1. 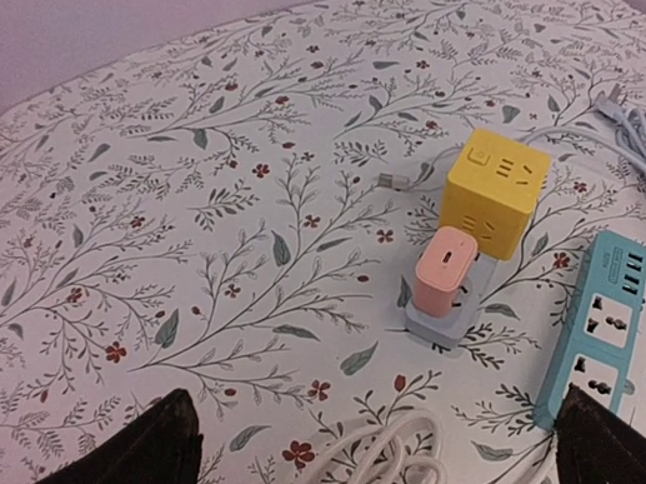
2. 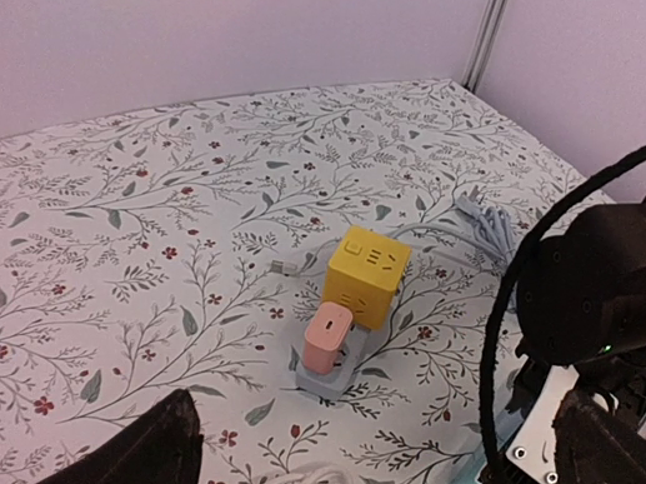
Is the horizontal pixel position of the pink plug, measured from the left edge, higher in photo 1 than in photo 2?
yes

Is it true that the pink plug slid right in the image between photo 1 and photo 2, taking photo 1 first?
no

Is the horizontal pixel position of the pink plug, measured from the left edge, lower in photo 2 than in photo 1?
yes

